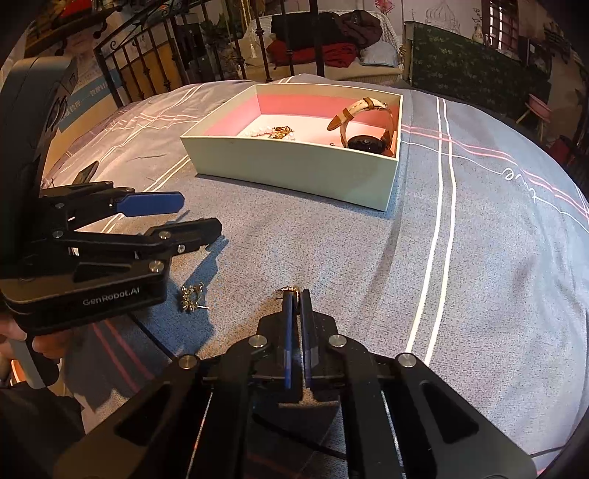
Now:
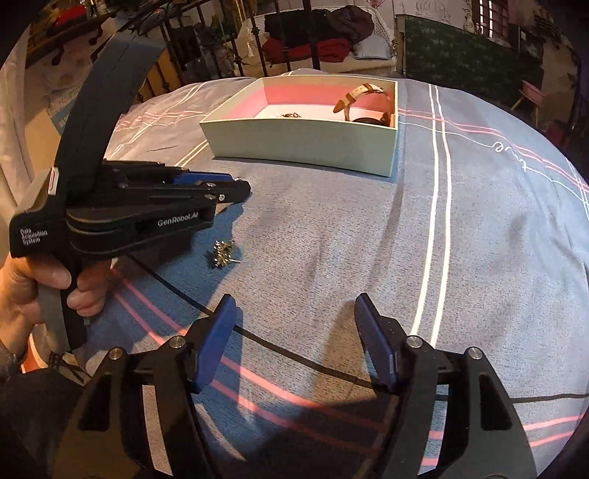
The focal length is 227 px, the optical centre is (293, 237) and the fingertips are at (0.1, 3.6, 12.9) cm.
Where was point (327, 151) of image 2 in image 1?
[316, 179]
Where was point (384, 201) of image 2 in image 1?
[375, 244]
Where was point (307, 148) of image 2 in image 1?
[296, 174]
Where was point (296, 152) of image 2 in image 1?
[283, 177]
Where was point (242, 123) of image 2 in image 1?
[224, 141]
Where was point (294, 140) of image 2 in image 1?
[281, 165]
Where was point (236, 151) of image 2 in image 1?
[220, 170]
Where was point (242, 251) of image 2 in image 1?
[211, 296]
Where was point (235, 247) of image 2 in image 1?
[204, 291]
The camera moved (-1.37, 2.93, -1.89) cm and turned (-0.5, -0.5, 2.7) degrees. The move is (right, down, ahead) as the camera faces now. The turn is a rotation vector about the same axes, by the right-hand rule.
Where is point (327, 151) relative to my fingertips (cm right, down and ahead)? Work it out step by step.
Match in image 1: (316, 179)
Lens distortion: too large to triangulate
Depth by eye ~ 18.9 cm
Right of the camera ~ 3.0 cm
Down from the camera ~ -7.7 cm
Offset = (right, down, depth) - fingertips = (3.0, -7.7, 18.9) - (0.1, 3.6, 12.9) = (2.9, -11.3, 6.0) cm
Between the fingers? no
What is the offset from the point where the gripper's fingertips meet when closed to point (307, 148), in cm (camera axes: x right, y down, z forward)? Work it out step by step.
Match in image 1: (296, 174)
Lens distortion: too large to triangulate
Depth by eye ~ 19.5 cm
Right of the camera ~ 1.2 cm
Down from the camera ~ -8.1 cm
Offset = (right, down, depth) - fingertips = (1.2, -8.1, 19.5) - (0.1, 3.6, 12.9) = (1.1, -11.7, 6.6) cm
Between the fingers? no
